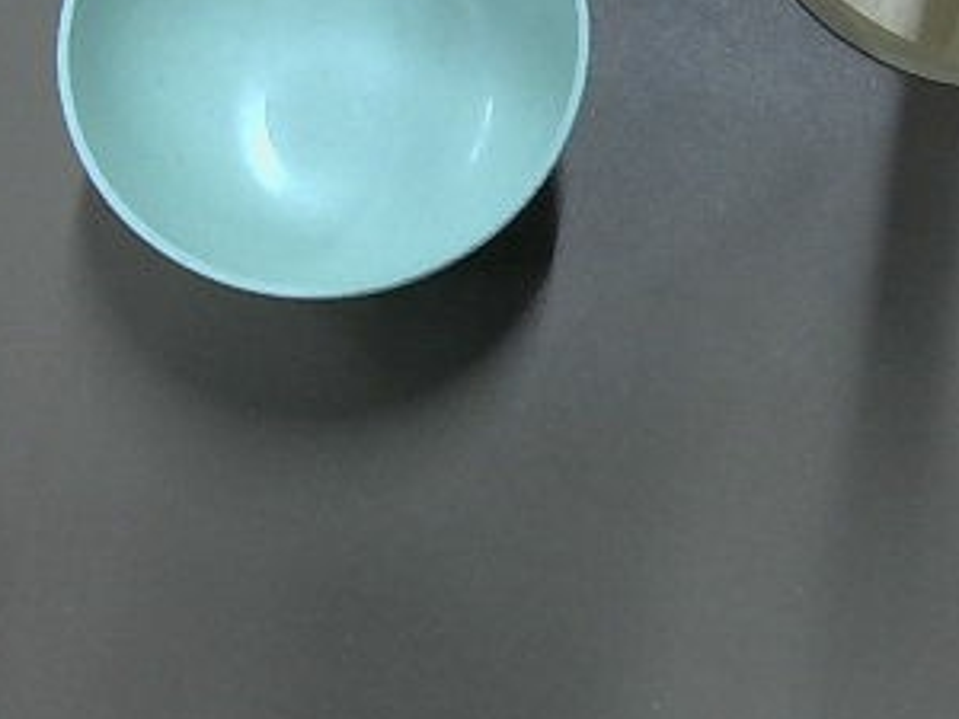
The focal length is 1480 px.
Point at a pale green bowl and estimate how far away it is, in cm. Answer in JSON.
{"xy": [321, 52], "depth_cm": 42.3}
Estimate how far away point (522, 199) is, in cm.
36.6
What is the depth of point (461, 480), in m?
0.41
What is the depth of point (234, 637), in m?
0.40
